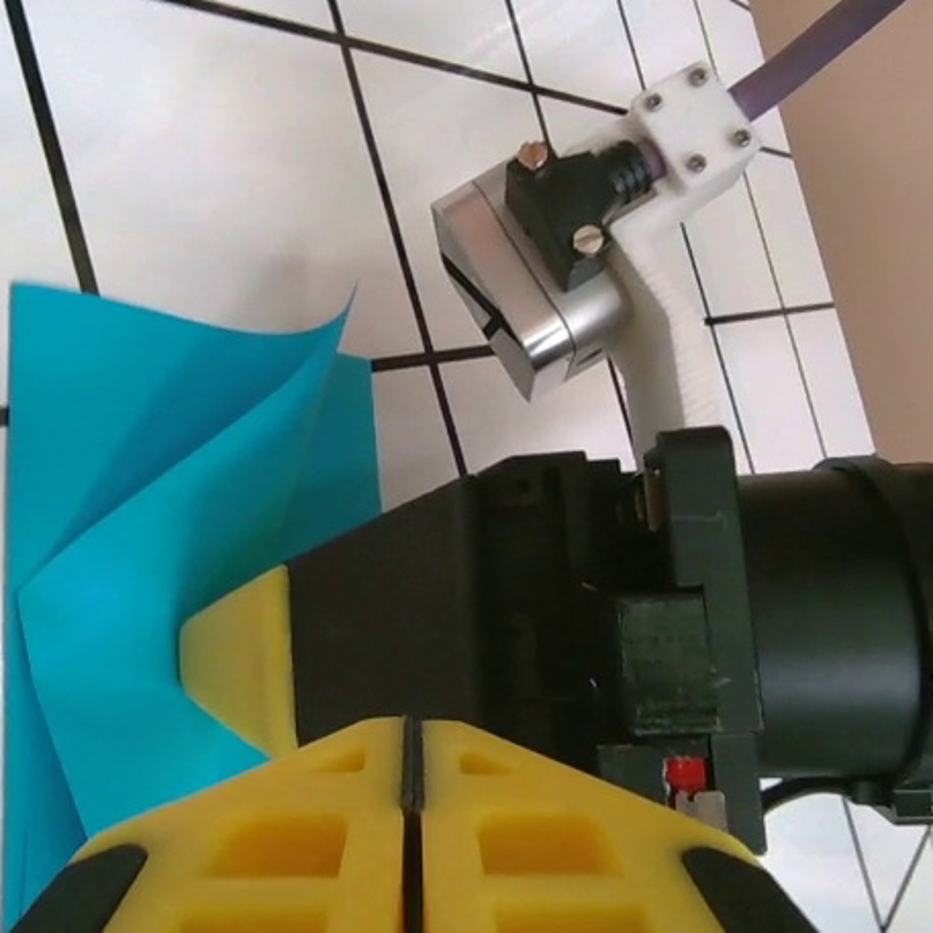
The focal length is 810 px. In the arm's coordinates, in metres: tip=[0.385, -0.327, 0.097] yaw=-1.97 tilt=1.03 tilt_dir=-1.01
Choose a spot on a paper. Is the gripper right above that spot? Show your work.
Paper: at (186, 454)
Where the gripper would land: (99, 745)
Offset right in the picture: about 0.012 m
Offset up in the picture: about 0.062 m
Picture right, in the arm's axes = (cos(yaw), sin(yaw)) = (cos(-1.97), sin(-1.97)) = (-0.389, -0.921)
Picture up, in the arm's axes = (-sin(yaw), cos(yaw)) = (0.921, -0.389)
Move = offset right * picture right + offset up * picture up = 0.012 * (-0.389, -0.921) + 0.062 * (0.921, -0.389) = (0.052, -0.035) m
Goal = tip + move = (0.385, -0.327) + (0.052, -0.035) = (0.437, -0.362) m
Distance to move = sqrt(0.052^2 + (-0.035)^2) = 0.063 m
Lined up (within 0.02 m)? 0.063 >= 0.02, so no
